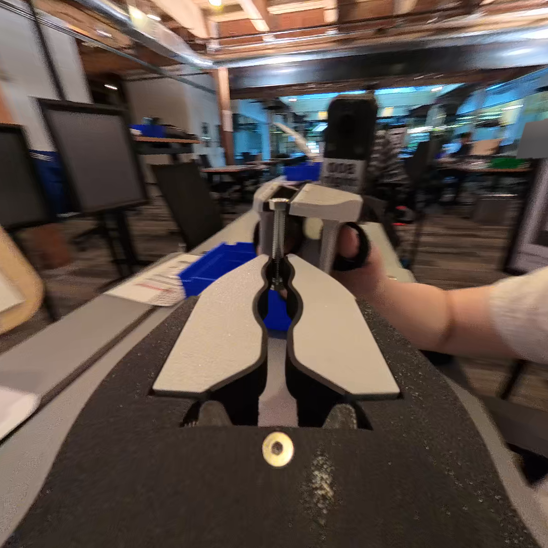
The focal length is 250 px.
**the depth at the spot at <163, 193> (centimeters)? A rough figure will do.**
115 cm, roughly.

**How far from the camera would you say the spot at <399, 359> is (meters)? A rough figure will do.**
The spot at <399, 359> sits about 0.07 m away.

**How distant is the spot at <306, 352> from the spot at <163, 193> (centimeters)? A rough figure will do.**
I'd say 125 cm.

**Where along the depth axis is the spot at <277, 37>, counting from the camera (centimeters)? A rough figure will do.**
That's 470 cm.

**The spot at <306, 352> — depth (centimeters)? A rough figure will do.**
7 cm or so.

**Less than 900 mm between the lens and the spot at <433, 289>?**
Yep

